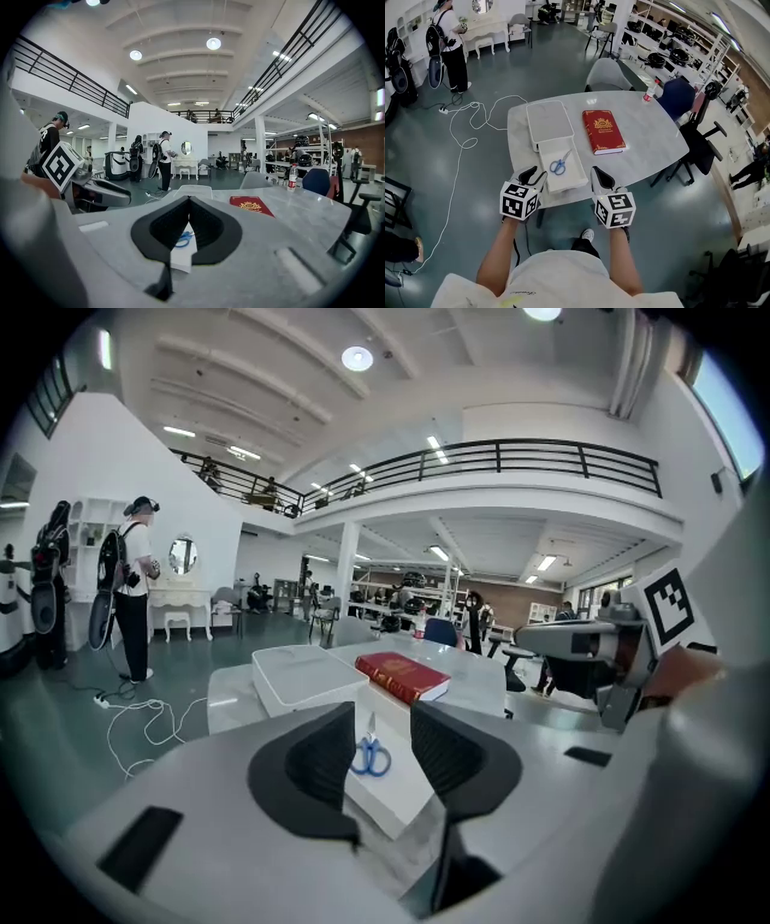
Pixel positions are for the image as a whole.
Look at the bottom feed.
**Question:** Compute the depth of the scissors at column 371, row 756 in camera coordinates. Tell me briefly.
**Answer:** About 0.26m.

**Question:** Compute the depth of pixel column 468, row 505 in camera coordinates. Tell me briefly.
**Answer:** About 2.13m.

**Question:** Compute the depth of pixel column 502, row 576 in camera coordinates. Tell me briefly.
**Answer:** About 5.95m.

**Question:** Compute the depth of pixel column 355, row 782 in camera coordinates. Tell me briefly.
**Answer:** About 0.18m.

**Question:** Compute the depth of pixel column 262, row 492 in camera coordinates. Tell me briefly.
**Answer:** About 3.90m.

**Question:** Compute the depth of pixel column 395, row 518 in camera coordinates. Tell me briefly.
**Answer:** About 2.98m.

